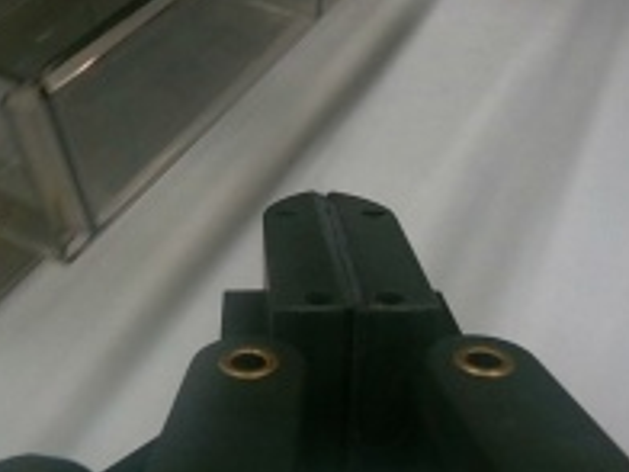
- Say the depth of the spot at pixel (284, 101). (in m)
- 0.245 m
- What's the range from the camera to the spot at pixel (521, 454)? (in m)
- 0.062 m
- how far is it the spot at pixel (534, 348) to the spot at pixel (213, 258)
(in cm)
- 8.8 cm
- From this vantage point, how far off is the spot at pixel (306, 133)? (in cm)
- 23.3 cm
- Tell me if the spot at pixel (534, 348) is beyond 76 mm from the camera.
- Yes
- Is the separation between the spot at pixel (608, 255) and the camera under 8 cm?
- No
